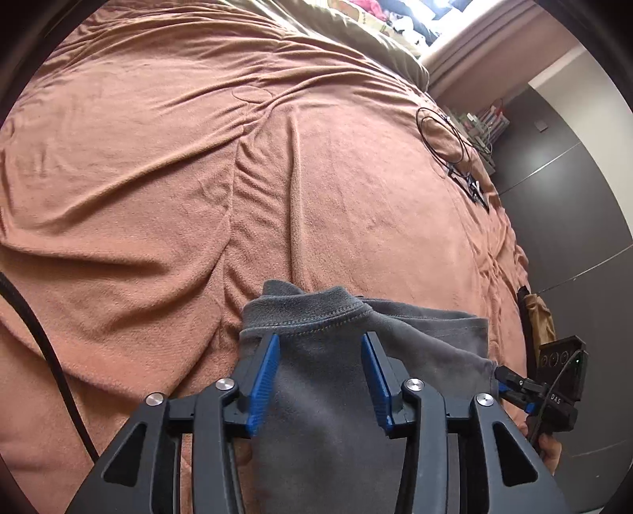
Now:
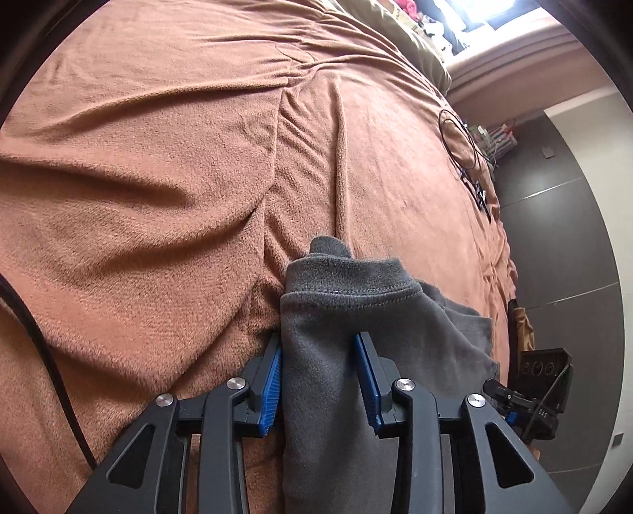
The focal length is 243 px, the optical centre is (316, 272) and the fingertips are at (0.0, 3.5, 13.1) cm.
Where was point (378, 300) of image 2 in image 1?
[320, 326]
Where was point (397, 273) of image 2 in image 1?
[338, 299]
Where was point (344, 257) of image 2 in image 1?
[285, 294]
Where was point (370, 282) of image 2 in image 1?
[310, 312]
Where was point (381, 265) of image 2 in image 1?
[321, 296]
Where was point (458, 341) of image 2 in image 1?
[435, 349]
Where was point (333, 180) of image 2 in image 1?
[288, 220]
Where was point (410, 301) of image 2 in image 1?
[357, 322]
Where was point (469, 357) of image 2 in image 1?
[454, 362]
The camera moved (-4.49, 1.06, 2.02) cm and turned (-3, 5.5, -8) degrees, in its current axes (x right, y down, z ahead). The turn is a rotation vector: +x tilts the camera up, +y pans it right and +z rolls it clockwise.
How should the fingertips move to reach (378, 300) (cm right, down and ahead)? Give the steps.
Same point in image 1: (320, 326)
Lens distortion: small
Without the rotation = (320, 326) rotated by (3, -5.5, 8) degrees = (290, 311)
Parallax in x = 290 - 378 = -88 px
Pixels from centre = 290 - 316 = -26 px
Depth = (focal length * move right - pixels from centre * move ahead) / parallax = (243 * (-4.49) - (-26) * 2.02) / (-88) = (-1091.07 - (-52.52)) / (-88) = -1038.55 / (-88) = 11.8 cm
Right of the camera = (x - centre x) * depth / focal length = (378 - 316) * 11.8 / 243 = 3.0 cm
Down from the camera = (y - centre y) * depth / focal length = (300 - 272) * 11.8 / 243 = 1.4 cm
From the fingertips = (right, down, depth) - fingertips = (3.0, 1.4, 11.8) - (0.0, 3.5, 13.1) = (3.0, -2.1, -1.3) cm
Between the fingers? no
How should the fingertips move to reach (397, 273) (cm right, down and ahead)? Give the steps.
Same point in image 1: (338, 299)
Lens distortion: small
Without the rotation = (338, 299) rotated by (3, -5.5, 8) degrees = (312, 287)
Parallax in x = 312 - 397 = -85 px
Pixels from centre = 312 - 316 = -4 px
Depth = (focal length * move right - pixels from centre * move ahead) / parallax = (243 * (-4.49) - (-4) * 2.02) / (-85) = (-1091.07 - (-8.08)) / (-85) = -1082.99 / (-85) = 12.7 cm
Right of the camera ~ 4.4 cm
Down from the camera ~ 0.0 cm
From the fingertips = (right, down, depth) - fingertips = (4.4, 0.0, 12.7) - (0.0, 3.5, 13.1) = (4.4, -3.5, -0.4) cm
Between the fingers? no
